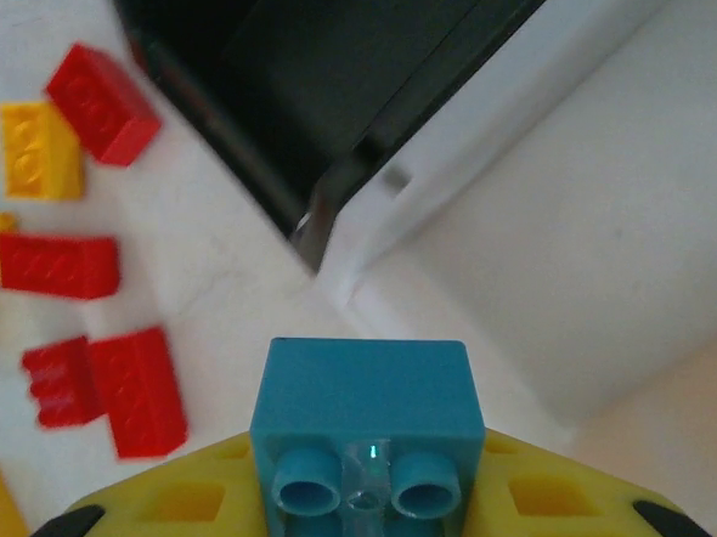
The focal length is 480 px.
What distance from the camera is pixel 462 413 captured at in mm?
67

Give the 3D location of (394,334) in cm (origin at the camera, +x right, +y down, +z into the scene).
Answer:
(1.5, 2.9, 20.7)

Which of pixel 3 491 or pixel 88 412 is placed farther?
pixel 3 491

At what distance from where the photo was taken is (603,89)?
0.17 m

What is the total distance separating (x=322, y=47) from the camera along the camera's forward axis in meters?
0.20

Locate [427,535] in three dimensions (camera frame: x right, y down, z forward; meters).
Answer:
(0.010, 0.041, 0.072)

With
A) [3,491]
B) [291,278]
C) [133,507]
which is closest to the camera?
[133,507]

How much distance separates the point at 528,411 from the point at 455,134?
0.13 meters

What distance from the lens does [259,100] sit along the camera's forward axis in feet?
0.70

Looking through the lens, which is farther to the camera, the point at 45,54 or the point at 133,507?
the point at 45,54

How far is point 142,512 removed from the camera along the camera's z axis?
0.204 feet

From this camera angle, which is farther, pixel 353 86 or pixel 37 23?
pixel 37 23

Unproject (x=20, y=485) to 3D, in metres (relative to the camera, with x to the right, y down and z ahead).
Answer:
(-0.223, 0.143, 0.310)

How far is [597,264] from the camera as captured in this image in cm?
17.6

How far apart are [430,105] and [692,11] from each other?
0.366 feet

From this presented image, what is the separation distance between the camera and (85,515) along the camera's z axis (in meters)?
0.06

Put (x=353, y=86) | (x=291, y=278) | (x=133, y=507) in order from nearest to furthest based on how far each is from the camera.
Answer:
1. (x=133, y=507)
2. (x=353, y=86)
3. (x=291, y=278)

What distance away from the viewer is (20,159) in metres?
0.24

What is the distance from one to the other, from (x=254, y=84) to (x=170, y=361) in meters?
0.14

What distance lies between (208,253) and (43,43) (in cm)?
14.8

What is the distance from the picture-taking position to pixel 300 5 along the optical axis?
201 millimetres

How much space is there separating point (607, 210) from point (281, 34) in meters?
0.15

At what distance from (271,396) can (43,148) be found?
0.756 ft
